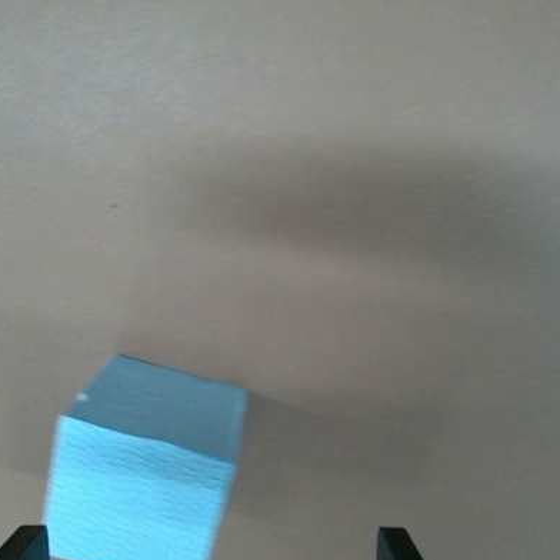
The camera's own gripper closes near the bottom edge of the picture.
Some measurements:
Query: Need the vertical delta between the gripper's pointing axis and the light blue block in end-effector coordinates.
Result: 0.019 meters up
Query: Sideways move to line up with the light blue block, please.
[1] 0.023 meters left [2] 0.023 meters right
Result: 1
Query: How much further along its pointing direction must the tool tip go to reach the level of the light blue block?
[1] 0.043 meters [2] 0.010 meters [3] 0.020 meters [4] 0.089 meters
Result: 3
